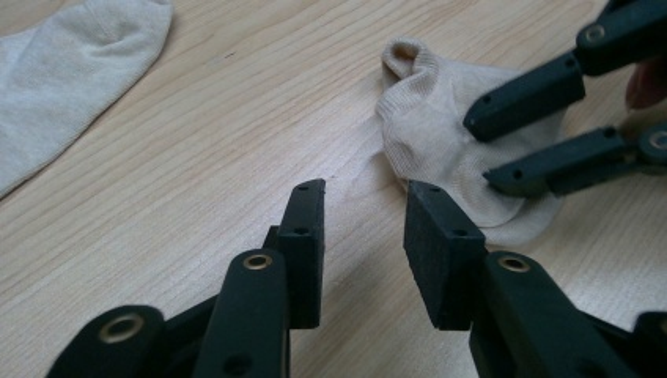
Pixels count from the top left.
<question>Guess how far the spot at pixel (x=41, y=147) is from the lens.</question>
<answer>about 156 millimeters</answer>
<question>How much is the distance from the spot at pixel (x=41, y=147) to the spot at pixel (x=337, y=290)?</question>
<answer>about 151 millimeters</answer>
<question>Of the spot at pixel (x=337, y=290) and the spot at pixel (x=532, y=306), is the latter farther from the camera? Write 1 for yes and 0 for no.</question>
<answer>0</answer>
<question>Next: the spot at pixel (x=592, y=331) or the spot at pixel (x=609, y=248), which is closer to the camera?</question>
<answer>the spot at pixel (x=592, y=331)</answer>
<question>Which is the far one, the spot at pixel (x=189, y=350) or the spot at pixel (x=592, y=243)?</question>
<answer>the spot at pixel (x=592, y=243)</answer>
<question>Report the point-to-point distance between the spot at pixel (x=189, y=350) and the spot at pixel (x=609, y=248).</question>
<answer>about 151 millimeters</answer>
